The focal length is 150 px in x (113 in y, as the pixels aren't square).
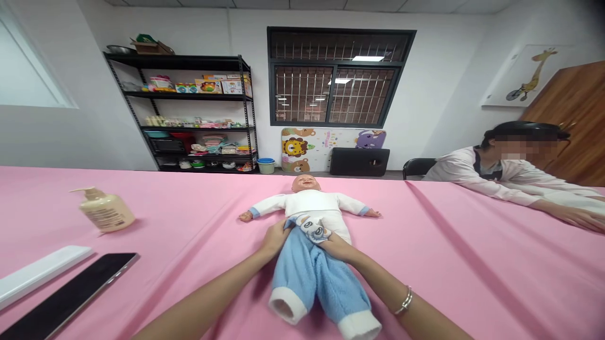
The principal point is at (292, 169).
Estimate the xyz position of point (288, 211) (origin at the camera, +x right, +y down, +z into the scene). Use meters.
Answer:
(-0.011, 0.173, 0.471)

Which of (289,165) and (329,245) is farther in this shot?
(289,165)

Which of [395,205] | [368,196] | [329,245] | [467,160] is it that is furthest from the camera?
[467,160]

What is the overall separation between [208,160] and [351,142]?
232.0 centimetres

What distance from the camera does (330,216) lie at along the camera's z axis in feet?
1.38

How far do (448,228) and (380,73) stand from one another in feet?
8.46

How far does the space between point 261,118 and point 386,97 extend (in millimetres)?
1823

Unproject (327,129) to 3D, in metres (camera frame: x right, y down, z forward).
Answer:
(0.532, -0.804, 2.295)

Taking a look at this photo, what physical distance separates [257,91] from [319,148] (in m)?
1.33

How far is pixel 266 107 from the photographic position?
6.839 feet

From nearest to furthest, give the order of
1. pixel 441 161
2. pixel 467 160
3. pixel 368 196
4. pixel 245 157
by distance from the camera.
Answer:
1. pixel 368 196
2. pixel 467 160
3. pixel 441 161
4. pixel 245 157

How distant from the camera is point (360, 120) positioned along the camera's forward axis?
8.000 ft

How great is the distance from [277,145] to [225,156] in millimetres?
844

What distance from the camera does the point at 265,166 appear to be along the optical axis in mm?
2276

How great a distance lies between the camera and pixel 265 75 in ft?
6.26

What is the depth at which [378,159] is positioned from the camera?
250.2cm

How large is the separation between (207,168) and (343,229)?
8.549ft

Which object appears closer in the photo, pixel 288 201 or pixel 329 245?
pixel 329 245

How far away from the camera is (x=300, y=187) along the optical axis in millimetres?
568

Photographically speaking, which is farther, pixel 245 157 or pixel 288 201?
pixel 245 157

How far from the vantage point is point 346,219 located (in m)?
0.51

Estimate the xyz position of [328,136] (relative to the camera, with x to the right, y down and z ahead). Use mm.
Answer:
(562, -668, 2321)

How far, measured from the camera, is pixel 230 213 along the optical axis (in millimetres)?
522
